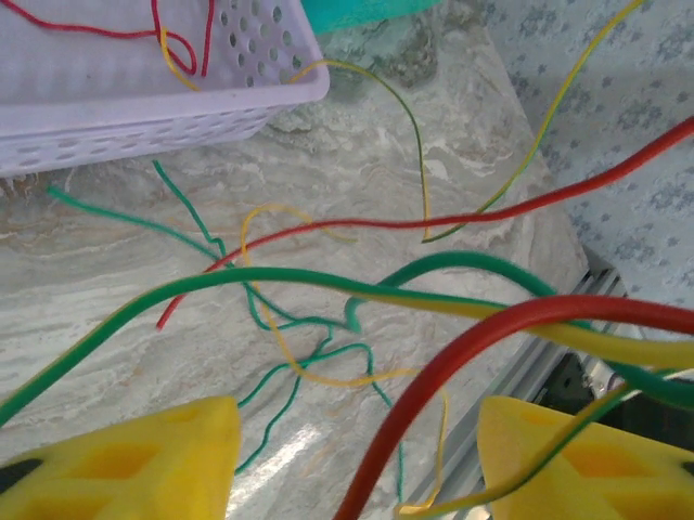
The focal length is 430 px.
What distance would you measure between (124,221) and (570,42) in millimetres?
591

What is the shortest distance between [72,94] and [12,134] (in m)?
0.106

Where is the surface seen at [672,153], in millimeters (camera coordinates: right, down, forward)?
(403, -135, 528)

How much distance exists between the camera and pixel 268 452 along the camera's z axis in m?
0.253

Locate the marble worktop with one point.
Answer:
[69,282]

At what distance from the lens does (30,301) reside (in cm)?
20.0

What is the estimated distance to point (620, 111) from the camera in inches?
21.58

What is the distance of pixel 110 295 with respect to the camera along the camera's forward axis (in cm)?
22.1

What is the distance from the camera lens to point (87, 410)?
0.669ft

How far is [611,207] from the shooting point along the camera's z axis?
1.966ft

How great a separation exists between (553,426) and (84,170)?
0.247m

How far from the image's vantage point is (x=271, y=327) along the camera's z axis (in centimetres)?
27.1

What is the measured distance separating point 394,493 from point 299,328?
0.453 ft

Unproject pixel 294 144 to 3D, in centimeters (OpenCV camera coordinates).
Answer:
(-4.3, -8.6, 31.5)

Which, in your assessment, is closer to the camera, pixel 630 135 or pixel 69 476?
pixel 69 476

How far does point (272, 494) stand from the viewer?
0.816 ft

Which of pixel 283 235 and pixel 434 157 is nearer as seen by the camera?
pixel 283 235
